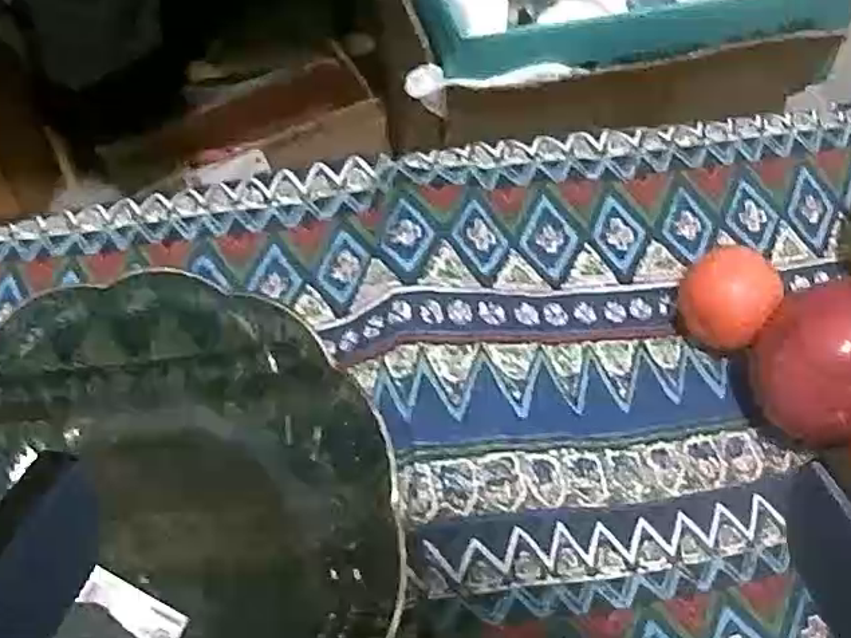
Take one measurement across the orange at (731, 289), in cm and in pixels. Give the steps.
True span ≈ 4.7 cm
Edge pixels: (695, 339), (758, 254)
Span in pixels = √((758 − 695)² + (339 − 254)²) = 106 px
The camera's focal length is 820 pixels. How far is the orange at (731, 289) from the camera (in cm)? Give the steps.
Depth = focal length × true span / span in pixels = 820 × 4.7 / 106 = 36.4 cm
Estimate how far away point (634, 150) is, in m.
0.412
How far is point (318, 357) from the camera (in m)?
0.305
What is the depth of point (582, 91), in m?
0.574
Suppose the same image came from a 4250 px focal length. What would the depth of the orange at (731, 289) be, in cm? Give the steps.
Depth = focal length × true span / span in pixels = 4250 × 4.7 / 106 = 188.4 cm
